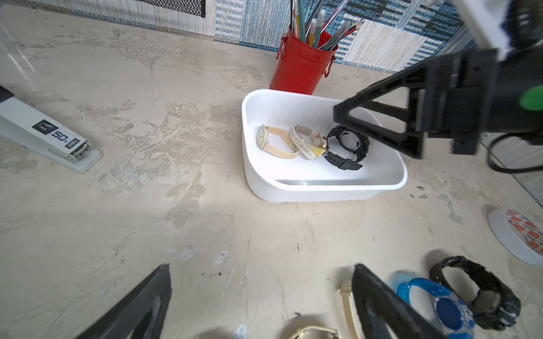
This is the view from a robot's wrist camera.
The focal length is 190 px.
**Which direction should the gripper move sideways to give the black watch at x=353, y=140 a wide berth?
a. left
b. right**
a

**Given that the beige watch at x=264, y=130 won't move, must the black watch at x=353, y=140 go left or right to reach it?
a. right
b. left**
b

